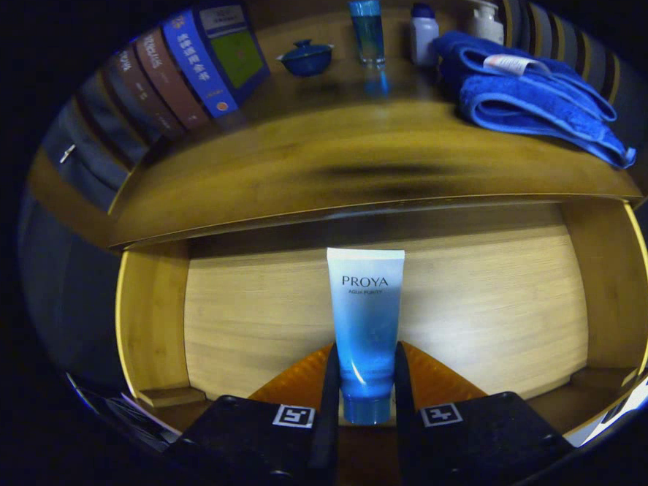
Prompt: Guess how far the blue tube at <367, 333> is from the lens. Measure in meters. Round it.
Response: The camera is 0.11 meters from the blue tube at <367, 333>.

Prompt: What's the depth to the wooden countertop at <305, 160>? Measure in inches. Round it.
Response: Depth: 6 inches.

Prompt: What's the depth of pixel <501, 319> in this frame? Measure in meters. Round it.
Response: It's 0.15 meters away.

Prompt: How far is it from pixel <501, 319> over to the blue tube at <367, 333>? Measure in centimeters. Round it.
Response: Around 13 centimeters, point to point.

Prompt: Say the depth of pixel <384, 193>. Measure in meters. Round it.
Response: Looks like 0.11 meters.

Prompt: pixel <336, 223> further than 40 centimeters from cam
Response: no

